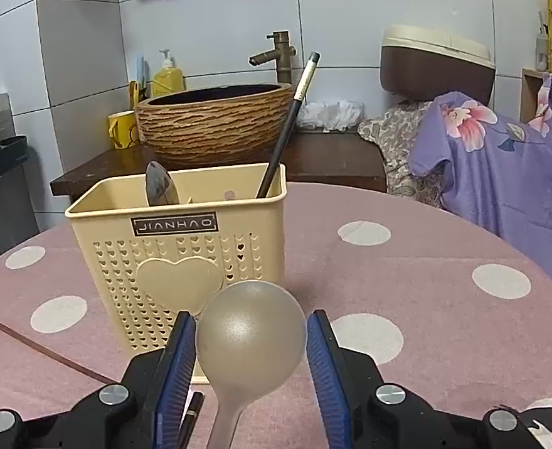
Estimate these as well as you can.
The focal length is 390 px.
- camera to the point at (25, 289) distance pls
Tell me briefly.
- The point at (25, 289) sits about 41.8 centimeters away.
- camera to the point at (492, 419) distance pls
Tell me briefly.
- The point at (492, 419) sits about 6.6 centimeters away.
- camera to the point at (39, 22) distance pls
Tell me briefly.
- The point at (39, 22) sits about 74.3 centimeters away.
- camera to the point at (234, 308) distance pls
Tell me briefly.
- The point at (234, 308) sits about 12.2 centimeters away.
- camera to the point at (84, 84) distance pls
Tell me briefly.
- The point at (84, 84) sits about 96.3 centimeters away.
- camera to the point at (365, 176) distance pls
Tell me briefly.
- The point at (365, 176) sits about 71.3 centimeters away.
